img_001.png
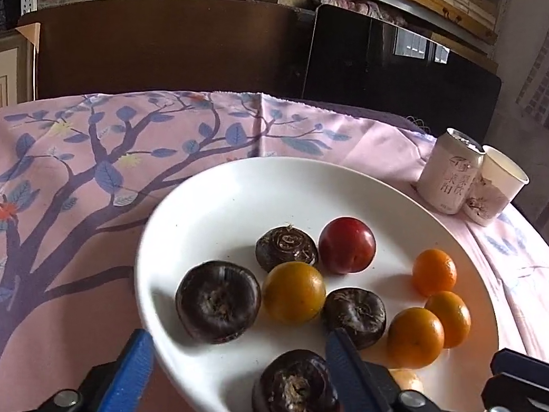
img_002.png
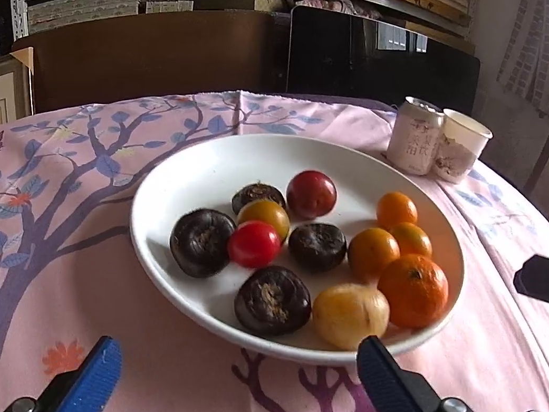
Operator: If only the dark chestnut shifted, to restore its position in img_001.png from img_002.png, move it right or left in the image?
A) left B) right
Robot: A
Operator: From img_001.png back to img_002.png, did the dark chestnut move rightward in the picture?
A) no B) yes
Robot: B
